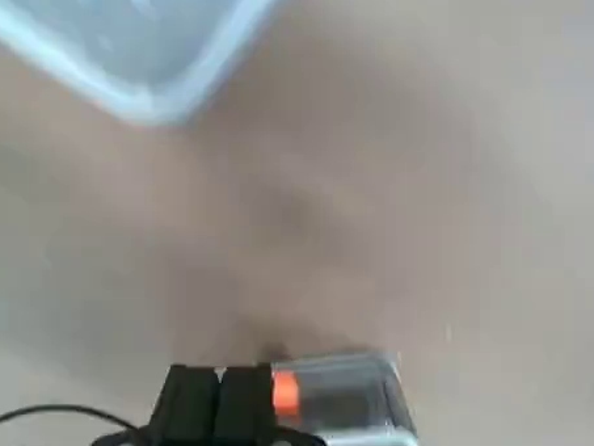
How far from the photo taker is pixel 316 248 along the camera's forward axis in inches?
10.00

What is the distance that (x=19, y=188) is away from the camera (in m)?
0.23

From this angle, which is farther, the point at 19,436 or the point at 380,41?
the point at 19,436

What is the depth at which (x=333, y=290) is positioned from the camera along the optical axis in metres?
0.27

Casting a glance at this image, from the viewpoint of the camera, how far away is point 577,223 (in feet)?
0.83

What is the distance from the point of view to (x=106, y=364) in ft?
0.95

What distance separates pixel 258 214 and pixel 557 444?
268 mm

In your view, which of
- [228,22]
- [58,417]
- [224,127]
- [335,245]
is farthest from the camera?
[58,417]

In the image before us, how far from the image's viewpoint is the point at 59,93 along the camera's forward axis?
0.20 metres

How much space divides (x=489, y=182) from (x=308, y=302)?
0.11 m

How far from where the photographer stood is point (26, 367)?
28.9 centimetres

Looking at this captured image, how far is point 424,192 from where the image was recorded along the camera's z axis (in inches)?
9.46

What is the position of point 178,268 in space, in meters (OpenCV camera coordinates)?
(-0.061, 0.023, 0.256)

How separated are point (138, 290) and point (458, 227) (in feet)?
0.54

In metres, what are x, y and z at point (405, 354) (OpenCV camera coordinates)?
(0.062, 0.076, 0.297)

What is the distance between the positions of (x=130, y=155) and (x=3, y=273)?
0.10 metres

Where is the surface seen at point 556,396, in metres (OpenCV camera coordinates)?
(0.159, 0.107, 0.323)

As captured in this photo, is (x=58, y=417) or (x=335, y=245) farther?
(x=58, y=417)

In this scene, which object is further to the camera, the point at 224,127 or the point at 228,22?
the point at 224,127

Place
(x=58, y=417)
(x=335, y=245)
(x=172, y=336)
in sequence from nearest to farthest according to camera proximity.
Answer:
(x=335, y=245), (x=172, y=336), (x=58, y=417)

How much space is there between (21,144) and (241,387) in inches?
6.28

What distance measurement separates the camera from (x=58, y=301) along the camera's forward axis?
264 mm

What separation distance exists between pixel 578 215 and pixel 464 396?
133 millimetres
